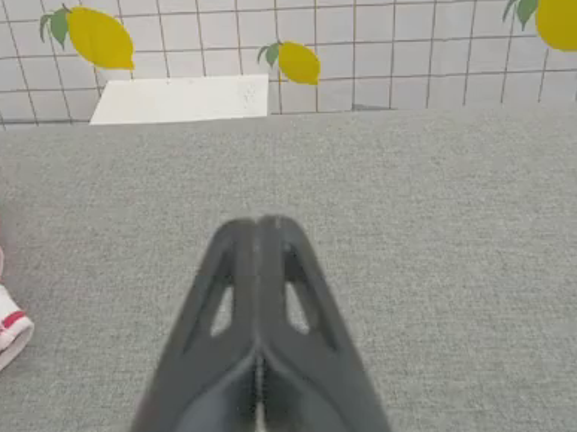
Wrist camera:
please estimate depth for pixel (371, 246)
Answer in a sentence. Pixel (371, 246) appears at a camera distance of 33.5 cm.
please estimate depth for pixel (24, 371)
Answer in a sentence. Pixel (24, 371) appears at a camera distance of 28.4 cm.
please estimate depth for pixel (461, 301)
Answer in a sentence. Pixel (461, 301) appears at a camera distance of 30.4 cm.
please estimate depth for pixel (518, 240)
Answer in a sentence. Pixel (518, 240) appears at a camera distance of 33.6 cm.
please estimate depth for pixel (190, 130)
Answer in a sentence. Pixel (190, 130) appears at a camera distance of 44.2 cm.
